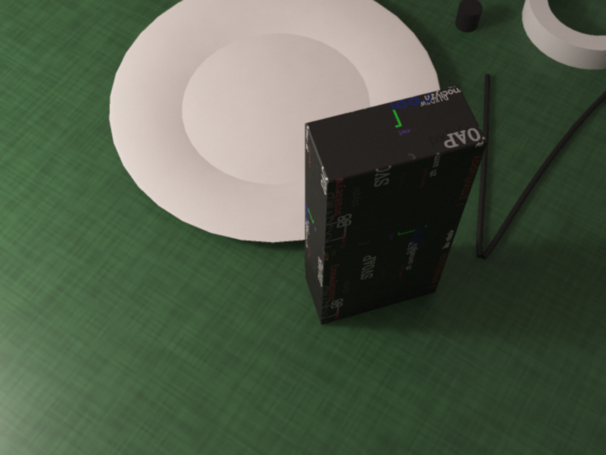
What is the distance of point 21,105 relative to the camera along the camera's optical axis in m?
0.659

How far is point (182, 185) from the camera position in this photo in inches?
23.90

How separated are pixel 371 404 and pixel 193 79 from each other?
12.16 inches

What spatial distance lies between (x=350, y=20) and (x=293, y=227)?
0.212 metres

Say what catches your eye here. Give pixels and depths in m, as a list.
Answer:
- cap (468,15): 0.679 m

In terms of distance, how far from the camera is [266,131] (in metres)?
0.641

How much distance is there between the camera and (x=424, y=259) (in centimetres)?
51.8

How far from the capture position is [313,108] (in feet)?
2.139

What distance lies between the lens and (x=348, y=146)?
0.409 metres

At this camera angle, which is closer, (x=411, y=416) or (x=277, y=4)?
(x=411, y=416)

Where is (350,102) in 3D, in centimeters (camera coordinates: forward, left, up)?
(65.4, -3.9, 10.3)

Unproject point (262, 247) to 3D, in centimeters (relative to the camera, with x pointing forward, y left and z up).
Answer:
(59.4, 3.0, -1.5)

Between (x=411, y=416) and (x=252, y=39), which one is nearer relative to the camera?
(x=411, y=416)

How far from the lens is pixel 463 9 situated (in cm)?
68.2

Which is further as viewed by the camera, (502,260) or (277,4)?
(277,4)

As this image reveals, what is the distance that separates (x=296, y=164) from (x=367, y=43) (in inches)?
5.27

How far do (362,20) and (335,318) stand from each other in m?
0.275

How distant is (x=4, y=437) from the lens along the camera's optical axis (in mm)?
526
